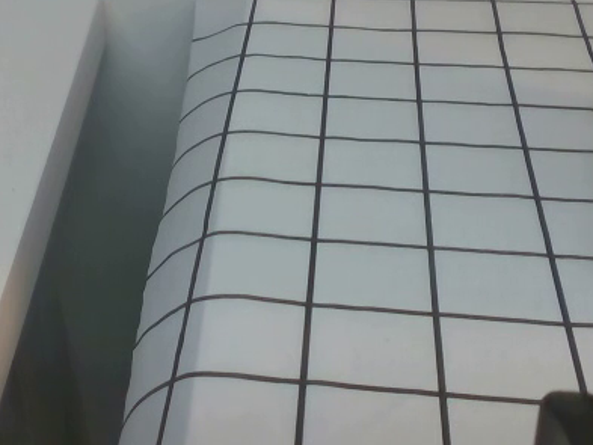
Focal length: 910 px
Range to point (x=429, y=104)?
469mm
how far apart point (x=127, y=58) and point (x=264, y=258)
272mm
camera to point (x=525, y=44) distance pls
520mm
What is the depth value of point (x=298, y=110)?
463mm
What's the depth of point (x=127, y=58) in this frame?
594mm
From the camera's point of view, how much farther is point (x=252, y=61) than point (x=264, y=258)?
128mm
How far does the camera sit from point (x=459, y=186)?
415mm
